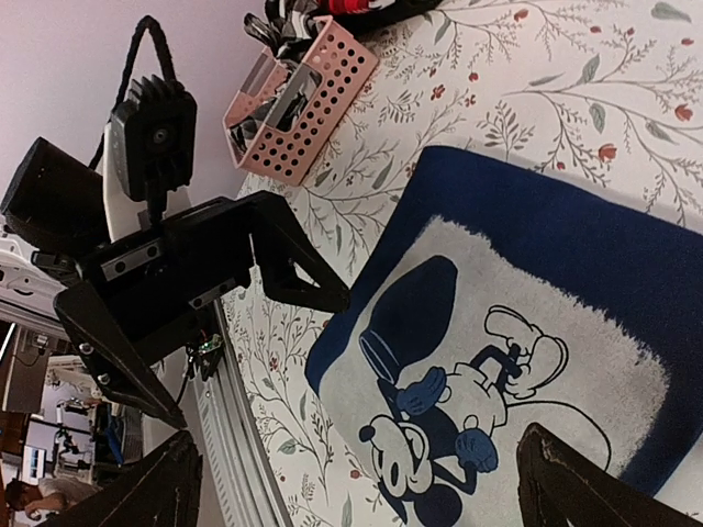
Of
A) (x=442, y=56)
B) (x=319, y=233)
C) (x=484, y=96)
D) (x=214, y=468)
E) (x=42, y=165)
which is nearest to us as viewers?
(x=42, y=165)

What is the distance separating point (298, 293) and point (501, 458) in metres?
0.15

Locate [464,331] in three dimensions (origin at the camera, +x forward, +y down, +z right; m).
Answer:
(0.182, 0.035, 0.056)

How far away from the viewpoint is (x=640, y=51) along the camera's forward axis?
6.26 inches

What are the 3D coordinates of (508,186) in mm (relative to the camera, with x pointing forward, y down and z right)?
(196, -42, 87)

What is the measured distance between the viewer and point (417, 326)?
204 millimetres

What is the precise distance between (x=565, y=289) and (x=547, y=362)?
0.03 m

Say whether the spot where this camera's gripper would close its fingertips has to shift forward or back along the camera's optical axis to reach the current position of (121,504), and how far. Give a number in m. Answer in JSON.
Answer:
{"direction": "back", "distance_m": 0.038}

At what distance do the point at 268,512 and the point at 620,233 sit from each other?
1.219ft

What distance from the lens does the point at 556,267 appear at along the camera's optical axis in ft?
0.51

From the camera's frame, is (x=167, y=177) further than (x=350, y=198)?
No

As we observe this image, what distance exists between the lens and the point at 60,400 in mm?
2746

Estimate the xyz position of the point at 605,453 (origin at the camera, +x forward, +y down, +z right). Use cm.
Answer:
(11.2, 7.6, 10.0)

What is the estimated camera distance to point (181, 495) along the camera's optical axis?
80 mm

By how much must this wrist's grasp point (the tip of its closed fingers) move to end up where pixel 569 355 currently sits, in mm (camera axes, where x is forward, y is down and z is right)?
(46, -12, 91)

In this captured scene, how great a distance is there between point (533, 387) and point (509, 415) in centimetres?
1.7

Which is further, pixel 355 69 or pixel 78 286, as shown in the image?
pixel 355 69

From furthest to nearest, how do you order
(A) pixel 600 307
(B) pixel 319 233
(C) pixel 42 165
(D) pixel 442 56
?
(B) pixel 319 233 > (D) pixel 442 56 > (C) pixel 42 165 > (A) pixel 600 307

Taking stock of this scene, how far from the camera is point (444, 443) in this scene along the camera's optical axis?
0.16 m

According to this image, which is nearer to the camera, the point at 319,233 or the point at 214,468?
the point at 319,233

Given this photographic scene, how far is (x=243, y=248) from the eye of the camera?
0.22m

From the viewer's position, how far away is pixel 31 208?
0.16 m

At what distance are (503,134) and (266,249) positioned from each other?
0.582 ft

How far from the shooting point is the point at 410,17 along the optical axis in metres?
0.38

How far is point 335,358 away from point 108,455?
12.520 feet

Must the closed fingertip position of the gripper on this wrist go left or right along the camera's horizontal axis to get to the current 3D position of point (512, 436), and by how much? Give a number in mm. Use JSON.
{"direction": "right", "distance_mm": 68}

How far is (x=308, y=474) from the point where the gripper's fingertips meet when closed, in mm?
233
